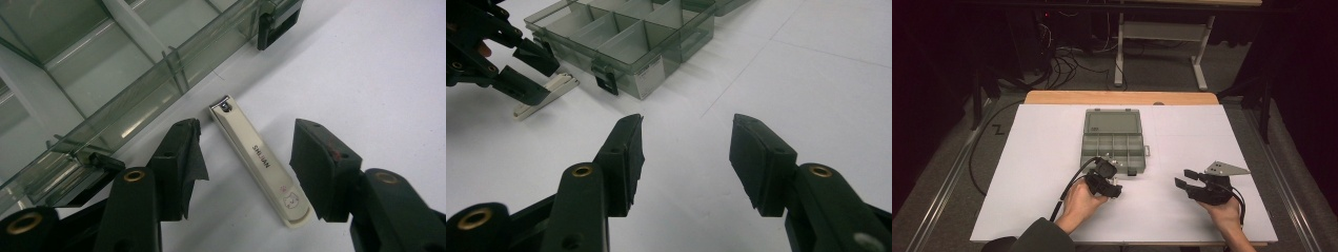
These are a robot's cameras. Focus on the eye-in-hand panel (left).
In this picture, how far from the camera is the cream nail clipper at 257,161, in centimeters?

10.4 centimeters

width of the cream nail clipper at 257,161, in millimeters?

14 millimeters

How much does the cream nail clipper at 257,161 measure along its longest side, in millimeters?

70 millimeters

